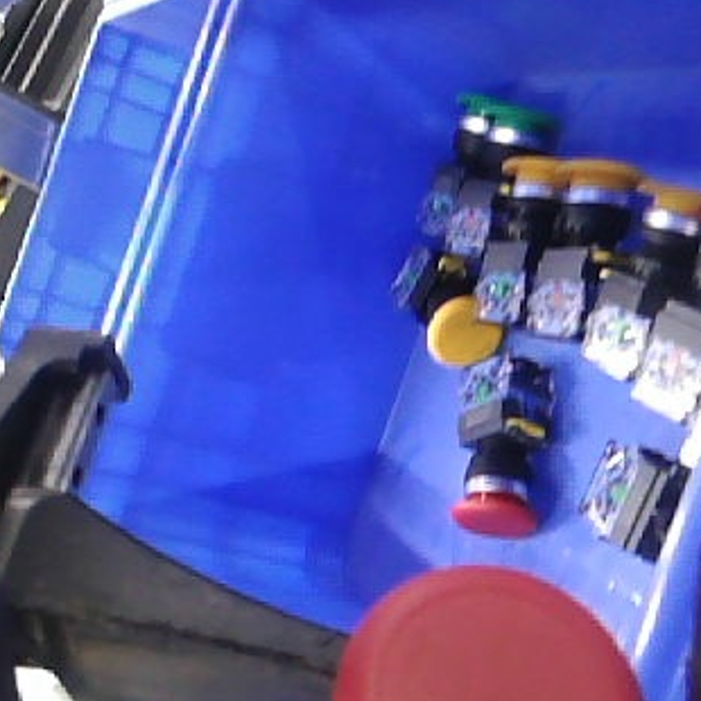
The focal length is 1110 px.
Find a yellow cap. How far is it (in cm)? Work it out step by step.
Position in the image: (460, 342)
Edge pixels: (437, 310), (482, 358)
Apparent size = √((482 - 437)² + (358 - 310)²) = 66 px
Physical size ≈ 3.1 cm
Depth = focal length · physical size / apparent size = 1110 · 3.1 / 66 = 52.1 cm
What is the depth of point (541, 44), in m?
0.49
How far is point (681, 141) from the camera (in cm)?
45.5
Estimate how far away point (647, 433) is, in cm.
43.2
